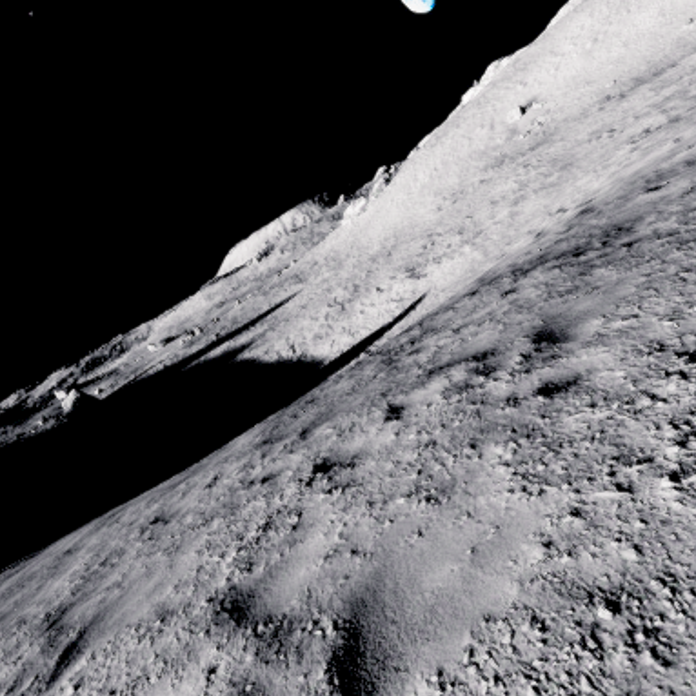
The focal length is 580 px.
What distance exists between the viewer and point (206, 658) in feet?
13.1

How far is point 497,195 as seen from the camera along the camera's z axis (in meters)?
48.1

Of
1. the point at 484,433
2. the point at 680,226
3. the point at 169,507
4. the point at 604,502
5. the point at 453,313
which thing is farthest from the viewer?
the point at 453,313

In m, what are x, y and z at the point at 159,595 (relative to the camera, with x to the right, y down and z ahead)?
(-1.89, 2.51, 5.81)

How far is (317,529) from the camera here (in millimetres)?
4929

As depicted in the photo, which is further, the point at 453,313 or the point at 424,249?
the point at 424,249

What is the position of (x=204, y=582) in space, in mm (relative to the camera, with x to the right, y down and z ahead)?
(-1342, 2224, 5406)

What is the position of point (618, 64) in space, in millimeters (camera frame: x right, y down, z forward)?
(26164, -27007, 56750)

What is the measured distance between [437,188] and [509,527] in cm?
7205

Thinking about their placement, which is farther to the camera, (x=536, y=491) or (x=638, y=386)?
(x=638, y=386)

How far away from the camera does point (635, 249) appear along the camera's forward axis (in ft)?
24.3

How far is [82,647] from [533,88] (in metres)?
75.0

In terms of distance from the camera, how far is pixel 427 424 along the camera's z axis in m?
5.74

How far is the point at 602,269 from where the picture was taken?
7.40 metres

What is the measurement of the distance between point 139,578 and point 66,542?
30.7 feet

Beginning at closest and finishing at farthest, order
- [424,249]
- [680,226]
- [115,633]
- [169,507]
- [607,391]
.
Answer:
[607,391]
[115,633]
[680,226]
[169,507]
[424,249]

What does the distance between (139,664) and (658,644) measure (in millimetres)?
4024

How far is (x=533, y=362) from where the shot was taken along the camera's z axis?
18.4ft

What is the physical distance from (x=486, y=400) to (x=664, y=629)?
3346 mm

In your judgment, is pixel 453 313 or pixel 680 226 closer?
pixel 680 226

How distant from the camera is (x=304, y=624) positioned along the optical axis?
3.67 meters

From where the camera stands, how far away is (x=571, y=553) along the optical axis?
285 centimetres

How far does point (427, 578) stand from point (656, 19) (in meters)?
68.8
